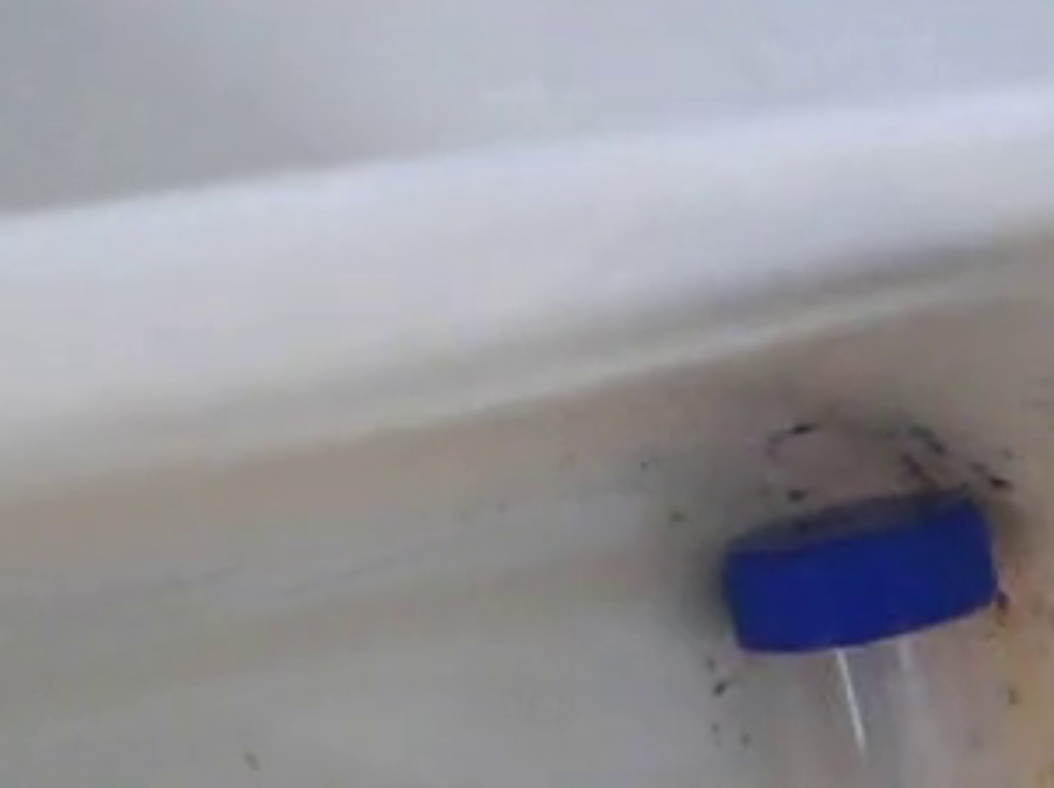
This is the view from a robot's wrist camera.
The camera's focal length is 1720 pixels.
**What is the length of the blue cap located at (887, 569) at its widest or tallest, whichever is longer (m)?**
0.036 meters

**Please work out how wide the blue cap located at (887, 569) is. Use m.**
0.019 meters

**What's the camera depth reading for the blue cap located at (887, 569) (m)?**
0.232 meters

